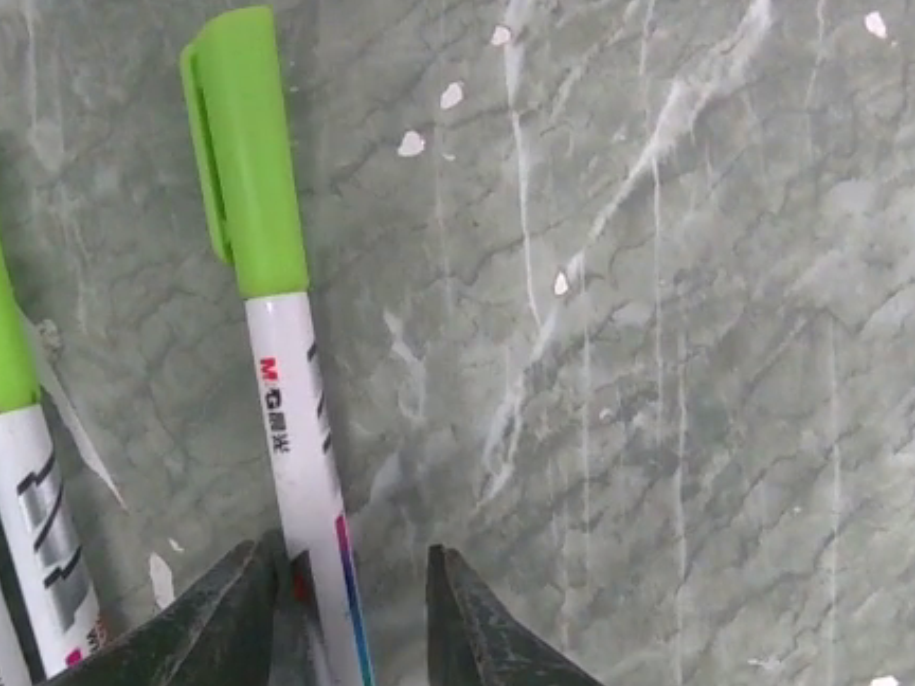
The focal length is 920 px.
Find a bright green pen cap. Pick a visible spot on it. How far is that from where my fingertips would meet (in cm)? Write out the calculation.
Where the fingertips would meet: at (352, 562), depth ≈ 14.9 cm
Bright green pen cap: at (225, 62), depth ≈ 13.3 cm
Forward = object depth − fingertip depth = 13.3 − 14.9 = -1.6 cm
Right of the fingertips ≈ -1.8 cm
Down from the fingertips ≈ -7.5 cm
Distance = √(forward² + right² + down²) = √((-1.6)² + (-1.8)² + (-7.5)²) = 7.9 cm
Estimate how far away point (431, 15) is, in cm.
15.0
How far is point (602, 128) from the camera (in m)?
0.159
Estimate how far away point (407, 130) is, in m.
0.152
